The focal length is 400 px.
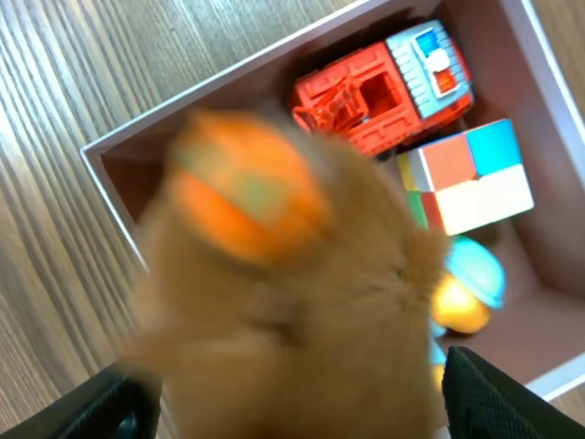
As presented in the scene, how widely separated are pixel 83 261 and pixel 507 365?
10.10 inches

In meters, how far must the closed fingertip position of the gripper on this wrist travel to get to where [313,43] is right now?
0.127

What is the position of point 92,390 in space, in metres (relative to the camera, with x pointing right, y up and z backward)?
(-0.035, -0.030, -0.070)

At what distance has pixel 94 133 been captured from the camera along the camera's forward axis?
0.249m

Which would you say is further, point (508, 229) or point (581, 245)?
point (508, 229)

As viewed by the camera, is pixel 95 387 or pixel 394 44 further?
pixel 394 44

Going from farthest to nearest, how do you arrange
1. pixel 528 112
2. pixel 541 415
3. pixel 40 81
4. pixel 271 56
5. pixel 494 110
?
pixel 40 81, pixel 494 110, pixel 528 112, pixel 271 56, pixel 541 415

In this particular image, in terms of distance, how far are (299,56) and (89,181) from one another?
161 millimetres

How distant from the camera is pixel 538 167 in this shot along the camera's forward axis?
197 mm

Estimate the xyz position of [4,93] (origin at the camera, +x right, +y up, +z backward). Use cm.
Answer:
(-17.8, 7.8, -24.7)

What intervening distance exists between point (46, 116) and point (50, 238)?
0.076 metres

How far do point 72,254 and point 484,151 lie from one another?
25.2 centimetres

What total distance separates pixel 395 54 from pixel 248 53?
4.13 inches

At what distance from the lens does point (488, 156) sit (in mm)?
200

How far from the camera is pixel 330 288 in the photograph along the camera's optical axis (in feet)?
0.268

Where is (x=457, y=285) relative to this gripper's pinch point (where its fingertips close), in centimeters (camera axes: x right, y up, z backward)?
(8.5, -0.1, -11.2)

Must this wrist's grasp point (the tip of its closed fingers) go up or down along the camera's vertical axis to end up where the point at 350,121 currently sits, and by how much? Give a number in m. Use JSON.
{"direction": "up", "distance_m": 0.080}

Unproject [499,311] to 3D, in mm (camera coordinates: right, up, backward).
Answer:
(135, -60, -252)

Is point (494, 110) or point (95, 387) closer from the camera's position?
point (95, 387)

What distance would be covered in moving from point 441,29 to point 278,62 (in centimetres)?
7.8

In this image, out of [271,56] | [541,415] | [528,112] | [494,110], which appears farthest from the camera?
[494,110]

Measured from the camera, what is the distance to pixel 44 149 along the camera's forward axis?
0.821ft

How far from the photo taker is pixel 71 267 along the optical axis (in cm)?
25.7

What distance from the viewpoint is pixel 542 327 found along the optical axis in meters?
0.215

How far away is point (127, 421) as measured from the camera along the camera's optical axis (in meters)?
0.080

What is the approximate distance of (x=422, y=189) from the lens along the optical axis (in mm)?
214

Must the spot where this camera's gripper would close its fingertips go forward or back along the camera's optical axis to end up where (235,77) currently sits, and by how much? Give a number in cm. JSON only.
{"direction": "forward", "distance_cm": 7.0}
